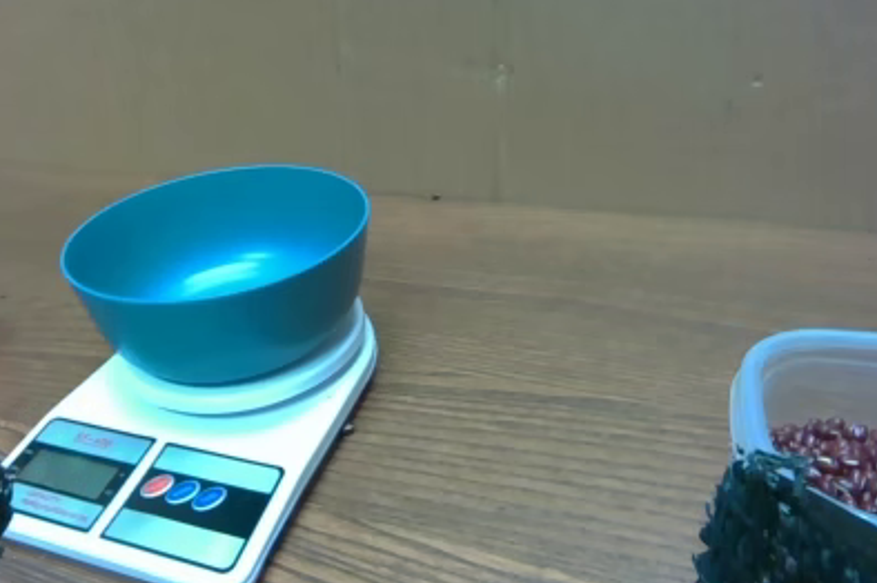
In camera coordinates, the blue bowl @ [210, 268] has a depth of 18.5 in.
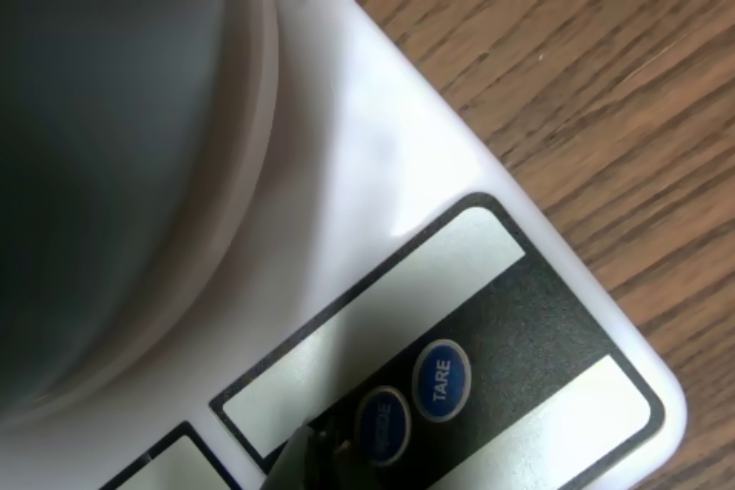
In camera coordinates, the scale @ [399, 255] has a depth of 3.8 in.
